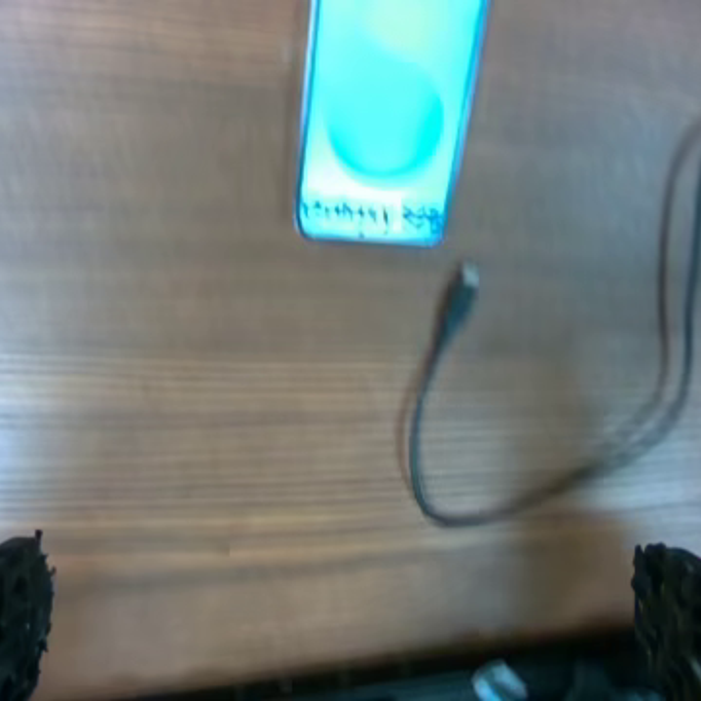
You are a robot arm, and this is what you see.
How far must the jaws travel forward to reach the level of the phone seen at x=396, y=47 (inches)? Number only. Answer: 8.4
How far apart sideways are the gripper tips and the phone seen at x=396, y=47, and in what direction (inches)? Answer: right by 0.7
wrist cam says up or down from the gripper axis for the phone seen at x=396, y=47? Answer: up
